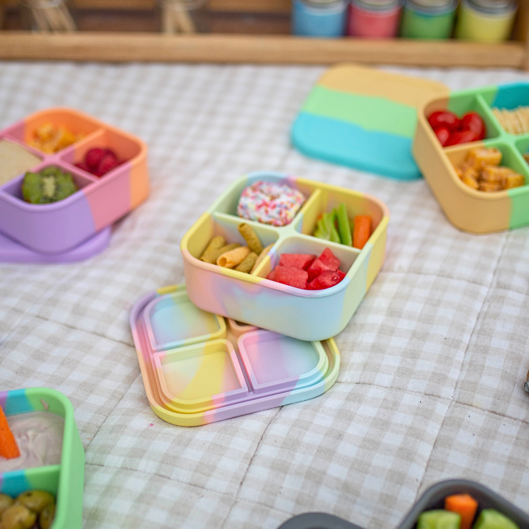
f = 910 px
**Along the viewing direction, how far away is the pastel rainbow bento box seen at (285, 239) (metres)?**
0.743 m

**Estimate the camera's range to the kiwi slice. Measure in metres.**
0.792 m

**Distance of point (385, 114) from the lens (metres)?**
0.933 m

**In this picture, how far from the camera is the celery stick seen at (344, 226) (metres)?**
0.765 m

